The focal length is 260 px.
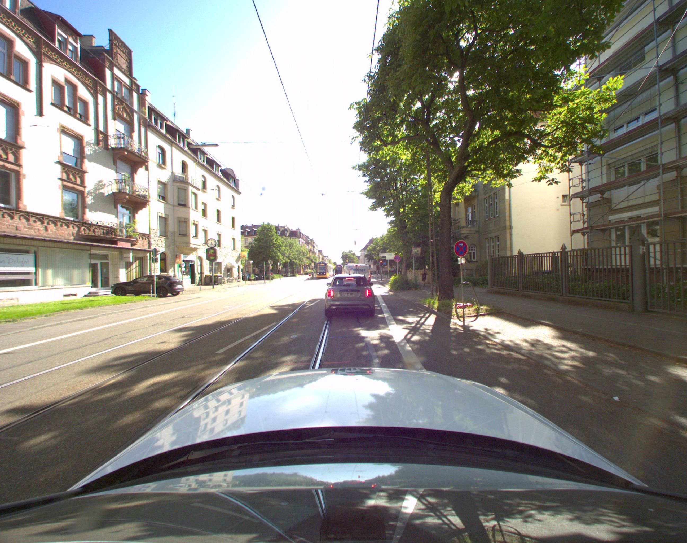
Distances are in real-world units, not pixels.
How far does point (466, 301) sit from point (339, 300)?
5.69m

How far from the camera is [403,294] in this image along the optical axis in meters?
17.1

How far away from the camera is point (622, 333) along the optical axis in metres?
5.40

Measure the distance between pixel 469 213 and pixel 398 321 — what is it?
1025 inches

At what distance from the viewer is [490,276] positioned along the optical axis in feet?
48.5

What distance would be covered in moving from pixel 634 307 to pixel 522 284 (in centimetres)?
494

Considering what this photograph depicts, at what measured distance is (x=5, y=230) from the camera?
13412 millimetres

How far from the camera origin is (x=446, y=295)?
11.0 m

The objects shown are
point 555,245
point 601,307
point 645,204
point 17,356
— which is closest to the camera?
point 17,356

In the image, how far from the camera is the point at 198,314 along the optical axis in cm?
997

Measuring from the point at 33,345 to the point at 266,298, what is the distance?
987cm

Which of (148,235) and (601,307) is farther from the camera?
(148,235)

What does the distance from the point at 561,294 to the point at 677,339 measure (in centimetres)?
569

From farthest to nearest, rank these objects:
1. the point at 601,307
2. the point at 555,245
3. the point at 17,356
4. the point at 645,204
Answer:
the point at 555,245 → the point at 645,204 → the point at 601,307 → the point at 17,356

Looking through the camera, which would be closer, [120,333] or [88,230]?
[120,333]

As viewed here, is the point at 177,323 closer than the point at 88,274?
Yes

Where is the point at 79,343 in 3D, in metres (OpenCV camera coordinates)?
(-6.39, 1.72, 6.10)

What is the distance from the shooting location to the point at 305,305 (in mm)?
11650

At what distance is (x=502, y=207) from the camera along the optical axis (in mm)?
22925

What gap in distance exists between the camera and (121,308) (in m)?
12.5

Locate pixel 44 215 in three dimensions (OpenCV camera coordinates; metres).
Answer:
(-17.92, -3.15, 15.19)

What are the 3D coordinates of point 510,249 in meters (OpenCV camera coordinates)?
(14.12, -1.77, 22.39)

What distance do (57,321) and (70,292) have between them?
1010cm
